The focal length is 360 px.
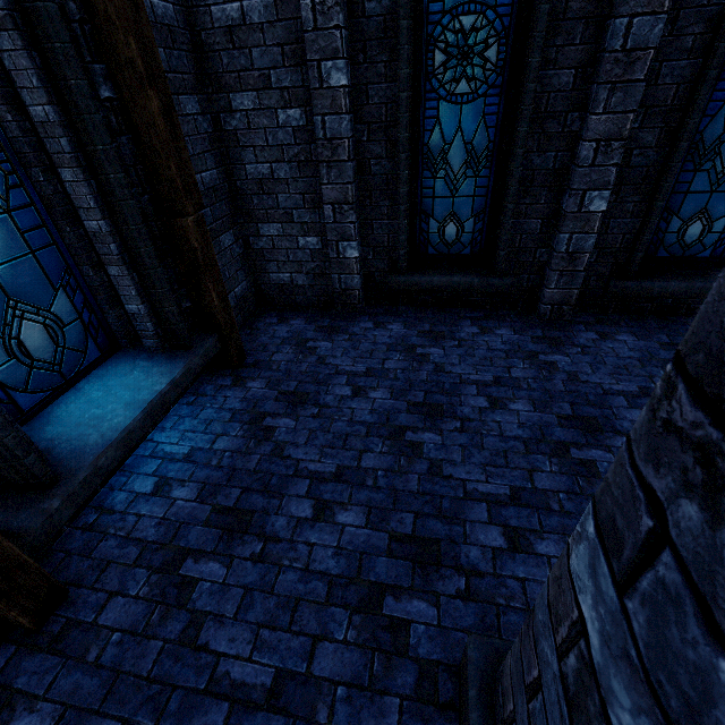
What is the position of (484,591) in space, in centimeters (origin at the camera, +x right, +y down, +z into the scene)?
(82, 154, 243)

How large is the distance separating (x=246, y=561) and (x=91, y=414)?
1.85 meters

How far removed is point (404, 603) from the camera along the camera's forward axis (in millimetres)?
2402

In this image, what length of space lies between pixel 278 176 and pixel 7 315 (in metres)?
3.30

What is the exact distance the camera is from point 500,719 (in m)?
1.48

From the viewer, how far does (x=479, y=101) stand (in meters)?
4.26

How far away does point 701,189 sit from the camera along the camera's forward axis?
436cm

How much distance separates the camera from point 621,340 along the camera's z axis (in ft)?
15.3

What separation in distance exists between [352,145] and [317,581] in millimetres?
4605

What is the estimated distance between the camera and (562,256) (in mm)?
4617

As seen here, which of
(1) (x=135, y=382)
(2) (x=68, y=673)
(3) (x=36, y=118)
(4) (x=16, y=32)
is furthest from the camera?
(1) (x=135, y=382)

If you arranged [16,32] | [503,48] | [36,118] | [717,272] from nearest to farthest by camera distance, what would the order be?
1. [16,32]
2. [36,118]
3. [503,48]
4. [717,272]

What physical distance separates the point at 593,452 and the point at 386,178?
394 cm

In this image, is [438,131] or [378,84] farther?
[438,131]

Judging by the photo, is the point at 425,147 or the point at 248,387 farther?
the point at 425,147

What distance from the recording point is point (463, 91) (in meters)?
4.23

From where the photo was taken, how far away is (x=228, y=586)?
2.55 metres

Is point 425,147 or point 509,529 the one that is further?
point 425,147

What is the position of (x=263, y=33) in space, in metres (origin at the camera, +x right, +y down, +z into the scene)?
(-1.07, -3.56, 3.92)

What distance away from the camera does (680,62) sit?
360 centimetres

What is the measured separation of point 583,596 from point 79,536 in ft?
11.8

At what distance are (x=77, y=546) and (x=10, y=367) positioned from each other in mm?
1504

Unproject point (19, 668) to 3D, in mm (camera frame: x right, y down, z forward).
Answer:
(-2114, 1890, 2236)
